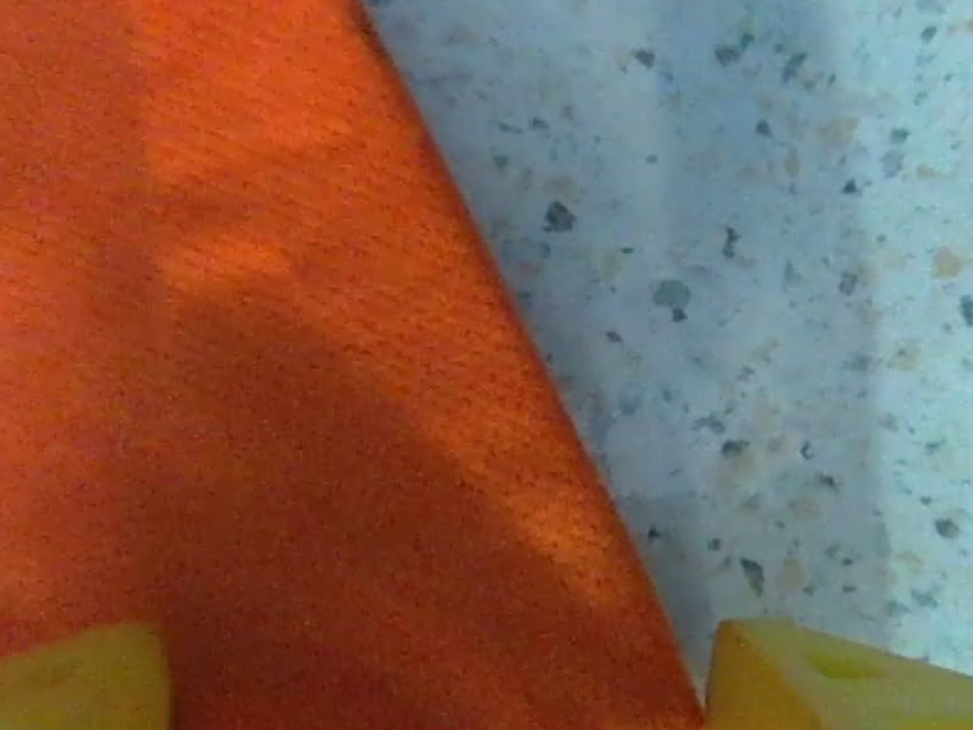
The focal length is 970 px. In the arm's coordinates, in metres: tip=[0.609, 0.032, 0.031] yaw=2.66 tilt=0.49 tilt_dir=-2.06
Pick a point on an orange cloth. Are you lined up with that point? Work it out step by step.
Orange cloth: at (67, 296)
Going straight down, the gripper lands at: (438, 661)
Offset right in the image ≈ -0.037 m
Offset up in the image ≈ 0.037 m
Image right, in the arm's axes = (cos(yaw), sin(yaw)) = (cos(2.66), sin(2.66)) = (-0.886, 0.463)
Image up, in the arm's axes = (-sin(yaw), cos(yaw)) = (-0.463, -0.886)
Move = offset right × image right + offset up × image up = -0.037 × (-0.886, 0.463) + 0.037 × (-0.463, -0.886) = (0.016, -0.050) m
New position = tip + move = (0.609, 0.032) + (0.016, -0.050) = (0.625, -0.018) m
Distance to move = √(0.016² + (-0.050)²) = 0.052 m
Lined up (within 0.02 m)? 0.052 ≥ 0.02, so no
